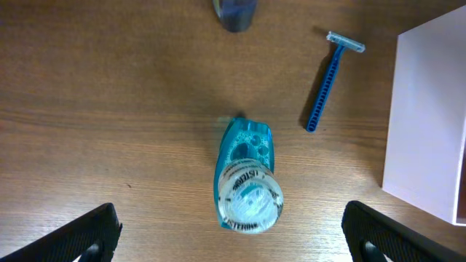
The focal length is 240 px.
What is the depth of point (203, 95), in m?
0.281
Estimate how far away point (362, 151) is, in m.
0.290
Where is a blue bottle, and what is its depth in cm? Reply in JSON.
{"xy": [248, 195], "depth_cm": 11.0}
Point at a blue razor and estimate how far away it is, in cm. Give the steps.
Pixel: (345, 43)
Edge pixels: (310, 132), (347, 37)
Span in pixels = sqrt((347 - 310)^2 + (132 - 37)^2) = 102 px
True span ≈ 11.3 cm
Distance = focal length * true span / span in pixels = 240 * 11.3 / 102 = 26.6 cm
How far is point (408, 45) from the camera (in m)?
0.261
